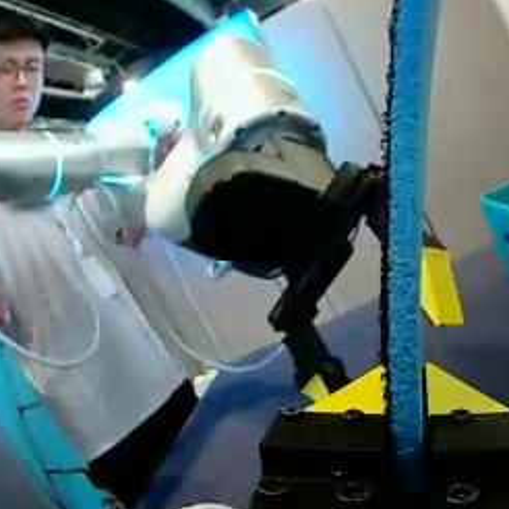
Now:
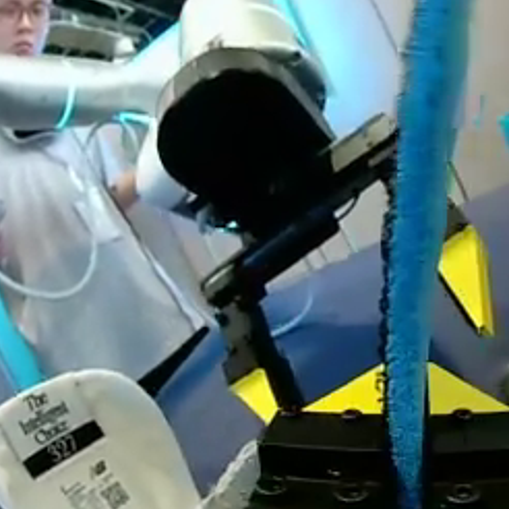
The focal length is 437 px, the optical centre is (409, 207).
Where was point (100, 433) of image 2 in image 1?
out of view
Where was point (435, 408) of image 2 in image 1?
on the gripper
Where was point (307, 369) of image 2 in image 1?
hidden
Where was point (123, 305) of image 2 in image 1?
[117, 366]
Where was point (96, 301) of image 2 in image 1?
[91, 363]
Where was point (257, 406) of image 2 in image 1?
hidden
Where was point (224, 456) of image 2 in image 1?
out of view
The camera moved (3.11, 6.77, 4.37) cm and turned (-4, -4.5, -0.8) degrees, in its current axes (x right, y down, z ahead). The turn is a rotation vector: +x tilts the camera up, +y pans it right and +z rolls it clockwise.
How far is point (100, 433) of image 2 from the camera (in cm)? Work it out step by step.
Match in image 1: out of view, so can't triangulate
Depth ≈ 11.6 cm
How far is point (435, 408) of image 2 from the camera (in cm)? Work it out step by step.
Match in image 1: it moves with the camera, so can't triangulate
Depth ≈ 9.0 cm
